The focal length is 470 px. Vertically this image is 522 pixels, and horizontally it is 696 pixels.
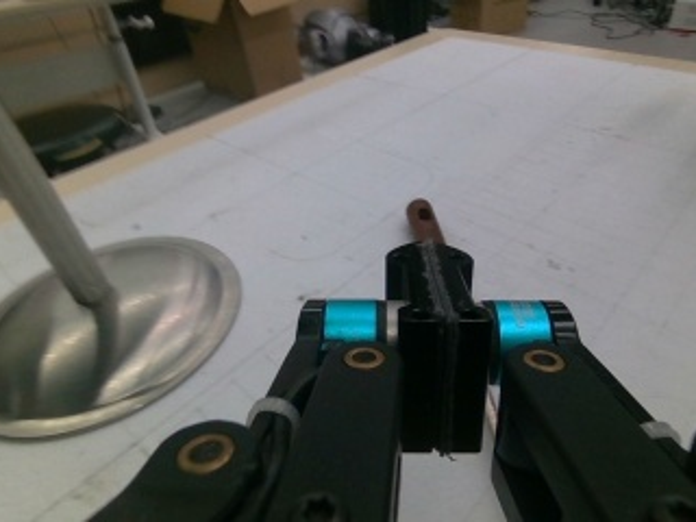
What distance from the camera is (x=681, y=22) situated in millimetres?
2788

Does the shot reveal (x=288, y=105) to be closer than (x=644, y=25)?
Yes

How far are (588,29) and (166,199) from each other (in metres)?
3.48

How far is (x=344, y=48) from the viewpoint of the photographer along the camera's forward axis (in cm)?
252.3

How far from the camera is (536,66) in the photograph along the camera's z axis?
538 millimetres

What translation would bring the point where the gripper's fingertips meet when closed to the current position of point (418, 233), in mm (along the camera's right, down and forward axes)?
(26, -24, 173)

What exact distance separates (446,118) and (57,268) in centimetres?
34.2

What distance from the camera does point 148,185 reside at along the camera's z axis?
394 mm

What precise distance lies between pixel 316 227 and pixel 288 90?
371 mm

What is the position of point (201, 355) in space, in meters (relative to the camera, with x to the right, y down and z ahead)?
(-0.073, 0.047, 0.241)

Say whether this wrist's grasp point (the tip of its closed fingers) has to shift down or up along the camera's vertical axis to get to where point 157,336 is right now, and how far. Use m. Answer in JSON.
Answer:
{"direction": "down", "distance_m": 0.031}

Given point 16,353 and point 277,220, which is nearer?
point 16,353

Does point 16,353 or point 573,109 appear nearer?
point 16,353

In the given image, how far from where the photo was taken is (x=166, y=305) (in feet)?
0.87

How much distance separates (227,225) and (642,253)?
0.27m

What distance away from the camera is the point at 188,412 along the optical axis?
0.22 meters

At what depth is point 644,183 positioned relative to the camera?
1.065 feet

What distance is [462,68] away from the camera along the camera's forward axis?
0.55 meters

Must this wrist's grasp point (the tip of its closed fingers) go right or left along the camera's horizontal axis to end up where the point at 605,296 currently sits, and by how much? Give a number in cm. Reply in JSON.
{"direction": "right", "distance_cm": 12.1}

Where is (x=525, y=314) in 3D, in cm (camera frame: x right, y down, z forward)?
(2.8, 0.9, 7.4)

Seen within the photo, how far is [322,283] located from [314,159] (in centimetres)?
16.1

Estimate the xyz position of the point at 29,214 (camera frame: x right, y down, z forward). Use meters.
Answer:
(-0.144, -0.021, 0.222)

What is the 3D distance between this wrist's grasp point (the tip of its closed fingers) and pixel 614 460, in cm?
6.9

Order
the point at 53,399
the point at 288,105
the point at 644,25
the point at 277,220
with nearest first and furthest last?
the point at 53,399 < the point at 277,220 < the point at 288,105 < the point at 644,25

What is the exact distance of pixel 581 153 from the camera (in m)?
0.37

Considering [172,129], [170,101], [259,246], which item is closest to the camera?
[259,246]

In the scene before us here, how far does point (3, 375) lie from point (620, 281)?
12.57 inches
